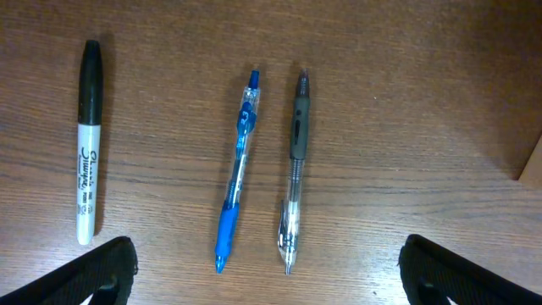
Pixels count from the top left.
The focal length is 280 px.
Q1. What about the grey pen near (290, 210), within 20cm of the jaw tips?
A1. Yes.

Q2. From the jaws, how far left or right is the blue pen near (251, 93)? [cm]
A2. 1.2 to the left

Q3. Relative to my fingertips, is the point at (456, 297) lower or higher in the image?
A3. Lower.

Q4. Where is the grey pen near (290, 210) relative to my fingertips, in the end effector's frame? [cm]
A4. 1.4 to the right, then 4.7 down, then 8.3 forward

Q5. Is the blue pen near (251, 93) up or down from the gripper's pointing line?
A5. up

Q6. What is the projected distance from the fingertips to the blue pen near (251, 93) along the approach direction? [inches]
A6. 3.9

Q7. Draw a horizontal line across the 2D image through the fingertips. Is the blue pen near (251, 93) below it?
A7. No.

